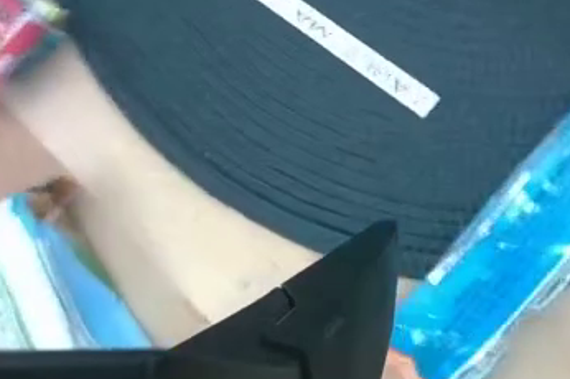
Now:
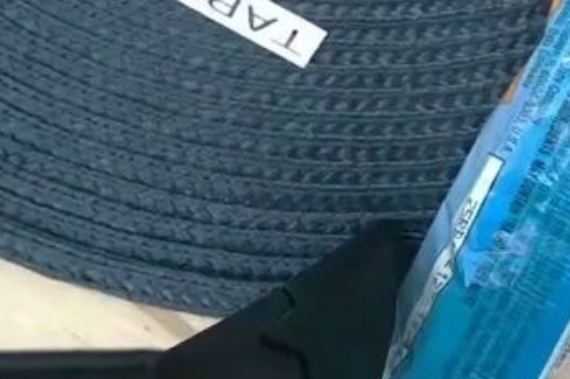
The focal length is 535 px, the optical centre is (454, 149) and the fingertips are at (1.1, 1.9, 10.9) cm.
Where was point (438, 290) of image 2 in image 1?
[478, 242]
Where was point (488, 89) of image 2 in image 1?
[532, 143]
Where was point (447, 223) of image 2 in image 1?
[492, 205]
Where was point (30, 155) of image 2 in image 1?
[260, 151]
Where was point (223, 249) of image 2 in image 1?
[358, 219]
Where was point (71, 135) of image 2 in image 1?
[283, 142]
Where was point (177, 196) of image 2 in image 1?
[337, 185]
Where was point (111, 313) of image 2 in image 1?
[292, 250]
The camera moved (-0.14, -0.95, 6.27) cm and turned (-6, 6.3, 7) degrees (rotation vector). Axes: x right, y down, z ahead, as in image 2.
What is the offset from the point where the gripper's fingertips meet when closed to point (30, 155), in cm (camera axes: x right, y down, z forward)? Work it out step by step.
In image 1: (260, 151)
Lens distortion: small
With the camera's turn undone = (260, 151) rotated by (6, -6.3, -7) degrees = (188, 122)
Disparity in x = 188 - 30 = 158 px
Pixels from centre = 188 - 454 = -266 px
Depth = (focal length * move right - pixels from centre * move ahead) / disparity = (535 * (-0.14) - (-266) * 6.27) / 158 = (-74.9 - (-1667.82)) / 158 = 1592.92 / 158 = 10.1 cm
Right of the camera = (x - centre x) * depth / focal length = (30 - 454) * 10.1 / 535 = -8.0 cm
Down from the camera = (y - centre y) * depth / focal length = (155 - 149) * 10.1 / 535 = 0.1 cm
Offset = (right, down, depth) - fingertips = (-8.0, 0.1, 10.1) - (1.1, 1.9, 10.9) = (-9.1, -1.8, -0.8) cm
Between the fingers? no
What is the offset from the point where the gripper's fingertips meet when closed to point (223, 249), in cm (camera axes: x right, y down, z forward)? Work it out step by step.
In image 1: (358, 219)
Lens distortion: small
With the camera's turn undone = (358, 219) rotated by (6, -6.3, -7) degrees = (303, 179)
Disparity in x = 303 - 223 = 80 px
Pixels from centre = 303 - 454 = -151 px
Depth = (focal length * move right - pixels from centre * move ahead) / disparity = (535 * (-0.14) - (-151) * 6.27) / 80 = (-74.9 - (-946.77)) / 80 = 871.87 / 80 = 10.9 cm
Right of the camera = (x - centre x) * depth / focal length = (223 - 454) * 10.9 / 535 = -4.7 cm
Down from the camera = (y - centre y) * depth / focal length = (249 - 149) * 10.9 / 535 = 2.0 cm
Offset = (right, down, depth) - fingertips = (-4.7, 2.0, 10.9) - (1.1, 1.9, 10.9) = (-5.8, 0.1, 0.0) cm
Between the fingers? no
